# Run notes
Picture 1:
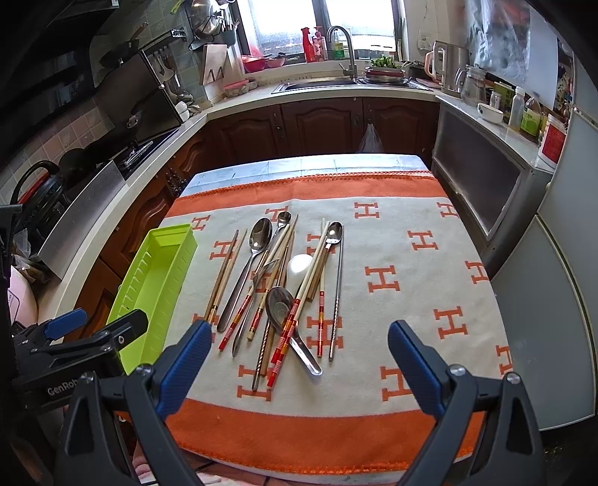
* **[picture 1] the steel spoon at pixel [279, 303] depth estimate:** 0.293m
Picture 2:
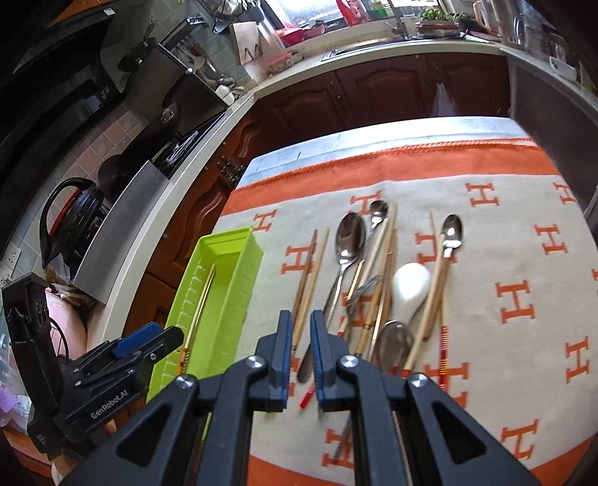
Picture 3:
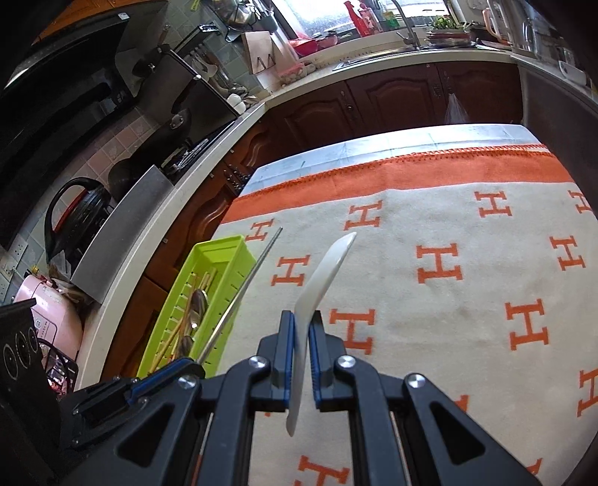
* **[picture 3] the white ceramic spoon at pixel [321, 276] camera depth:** 0.119m
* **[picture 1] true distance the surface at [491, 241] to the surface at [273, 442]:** 0.804m
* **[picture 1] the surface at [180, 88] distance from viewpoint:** 0.846m
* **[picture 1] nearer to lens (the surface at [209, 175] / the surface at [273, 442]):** The surface at [273, 442]
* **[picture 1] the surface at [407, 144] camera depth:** 0.938m
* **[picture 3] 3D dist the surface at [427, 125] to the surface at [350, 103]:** 0.320m
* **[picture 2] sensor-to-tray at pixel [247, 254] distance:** 0.302m
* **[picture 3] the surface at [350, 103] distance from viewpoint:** 0.729m
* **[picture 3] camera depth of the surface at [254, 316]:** 0.268m
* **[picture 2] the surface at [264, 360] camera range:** 0.080m
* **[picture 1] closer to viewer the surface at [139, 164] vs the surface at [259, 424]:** The surface at [259, 424]
